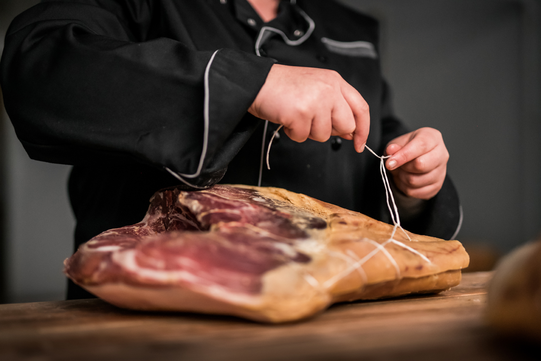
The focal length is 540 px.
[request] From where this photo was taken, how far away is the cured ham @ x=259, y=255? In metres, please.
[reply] 0.57 m.
